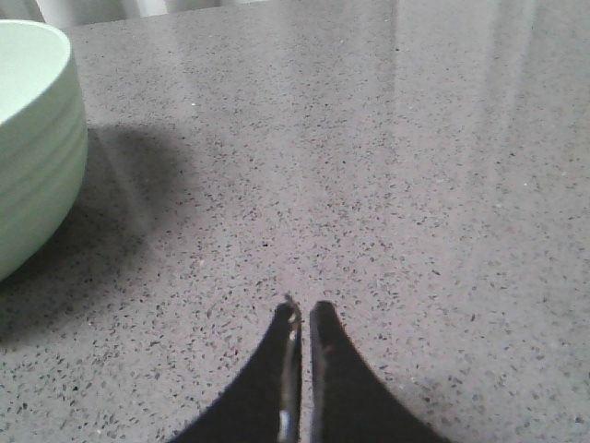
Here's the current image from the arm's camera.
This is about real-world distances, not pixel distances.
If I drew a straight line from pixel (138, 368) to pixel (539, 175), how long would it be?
around 0.242 m
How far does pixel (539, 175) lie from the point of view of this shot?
around 0.269 m
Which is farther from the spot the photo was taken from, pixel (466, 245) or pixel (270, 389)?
pixel (466, 245)
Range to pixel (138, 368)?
around 0.200 m
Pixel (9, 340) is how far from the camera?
around 0.219 m
